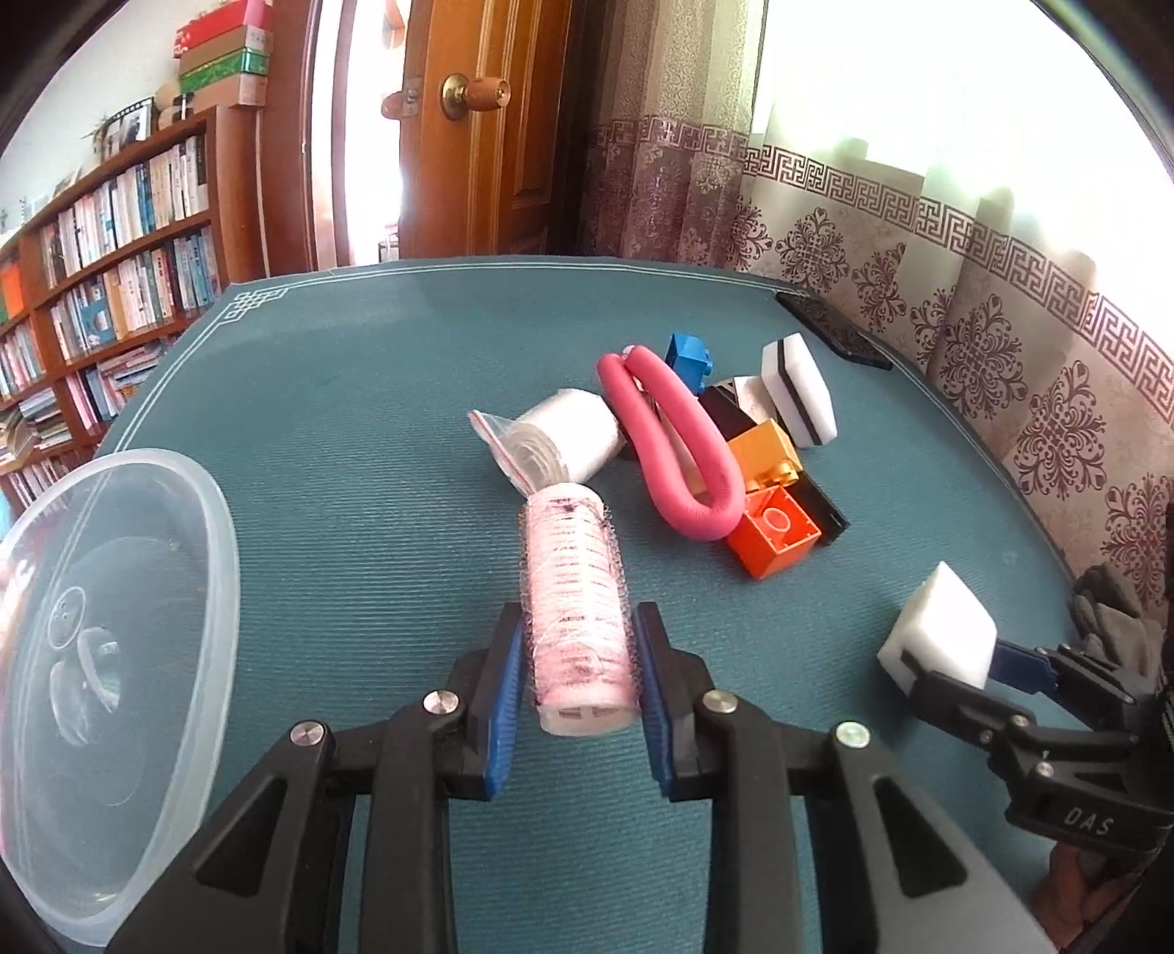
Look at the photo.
(1) Is the pink hair roller thinner than 8 centimeters across?
A: Yes B: No
Solution: A
(2) in this photo, which way does the pink hair roller have to slide to end up at the sponge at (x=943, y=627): right or left?
A: right B: left
Solution: A
